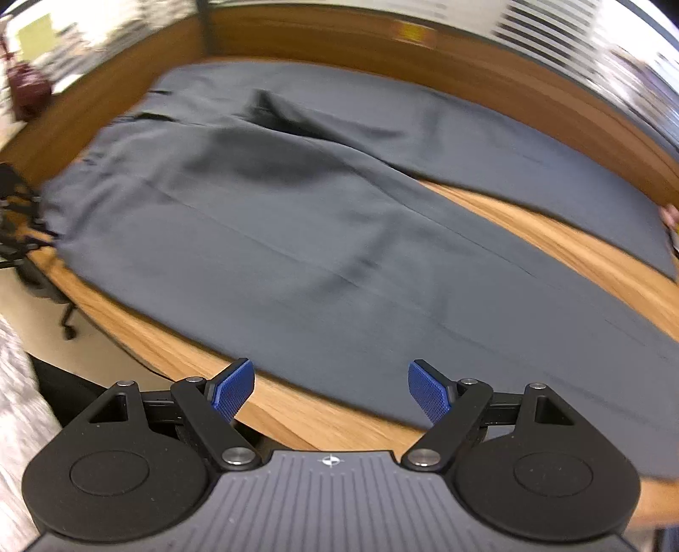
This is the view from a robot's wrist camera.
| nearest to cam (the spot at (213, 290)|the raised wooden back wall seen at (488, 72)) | The spot at (213, 290) |
